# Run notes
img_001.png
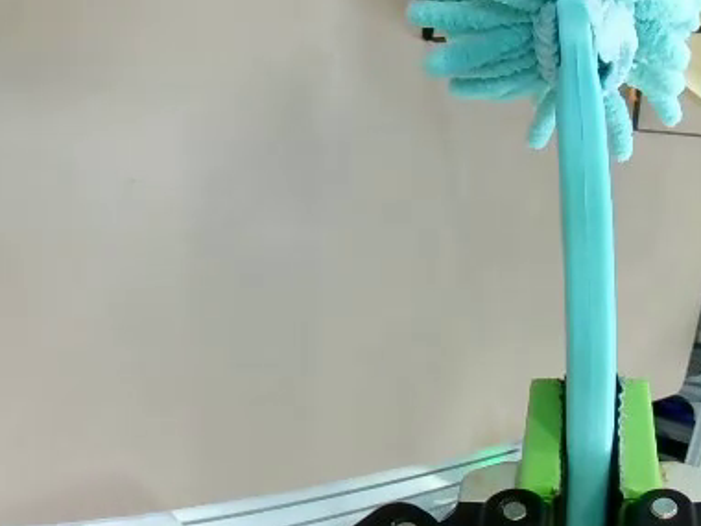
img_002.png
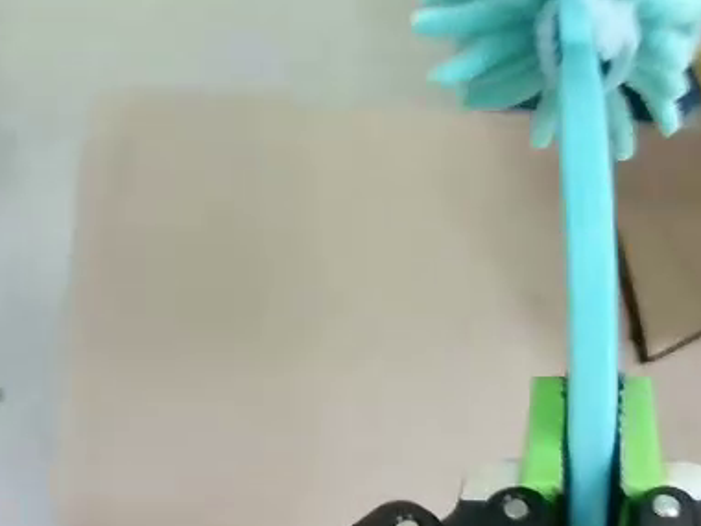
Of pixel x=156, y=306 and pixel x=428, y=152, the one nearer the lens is pixel x=156, y=306.
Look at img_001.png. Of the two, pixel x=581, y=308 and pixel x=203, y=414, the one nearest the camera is pixel x=581, y=308.
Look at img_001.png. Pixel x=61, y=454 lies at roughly 391 millimetres from the camera.
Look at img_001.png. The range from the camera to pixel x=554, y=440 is 126 millimetres.
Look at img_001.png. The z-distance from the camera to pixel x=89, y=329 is 399 millimetres.
